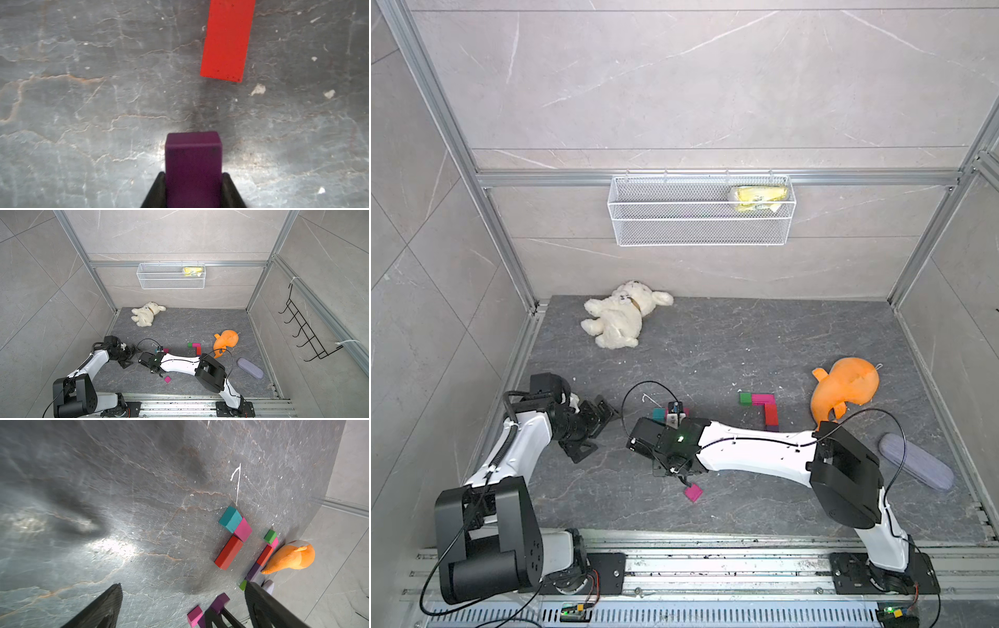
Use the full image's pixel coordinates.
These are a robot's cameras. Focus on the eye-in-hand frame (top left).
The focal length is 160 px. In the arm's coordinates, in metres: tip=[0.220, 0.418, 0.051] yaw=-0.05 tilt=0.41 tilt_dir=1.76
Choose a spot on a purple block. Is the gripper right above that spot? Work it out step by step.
Purple block: pixel (194, 163)
Going straight down, the gripper lands at: (199, 179)
Error right in the picture: about -0.001 m
Error up in the picture: about 0.017 m
Picture right, in the arm's axes = (cos(yaw), sin(yaw)) = (cos(-0.05), sin(-0.05)) = (0.999, -0.050)
Picture up, in the arm's axes = (-sin(yaw), cos(yaw)) = (0.050, 0.999)
Move = error right * picture right + error up * picture up = -0.001 * (0.999, -0.050) + 0.017 * (0.050, 0.999) = (0.000, 0.017) m
Target = tip + move = (0.220, 0.418) + (0.000, 0.017) = (0.220, 0.435) m
Distance to move = sqrt(0.000^2 + 0.017^2) = 0.017 m
Lined up (within 0.02 m)? 0.017 < 0.02, so yes
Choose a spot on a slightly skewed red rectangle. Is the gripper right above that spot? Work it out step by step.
Slightly skewed red rectangle: pixel (227, 31)
Going straight down, the gripper lands at: (199, 179)
Error right in the picture: about 0.017 m
Error up in the picture: about 0.085 m
Picture right, in the arm's axes = (cos(yaw), sin(yaw)) = (cos(-0.05), sin(-0.05)) = (0.999, -0.050)
Picture up, in the arm's axes = (-sin(yaw), cos(yaw)) = (0.050, 0.999)
Move = error right * picture right + error up * picture up = 0.017 * (0.999, -0.050) + 0.085 * (0.050, 0.999) = (0.021, 0.084) m
Target = tip + move = (0.220, 0.418) + (0.021, 0.084) = (0.241, 0.502) m
Distance to move = sqrt(0.021^2 + 0.084^2) = 0.087 m
Lined up (within 0.02 m)? 0.087 >= 0.02, so no
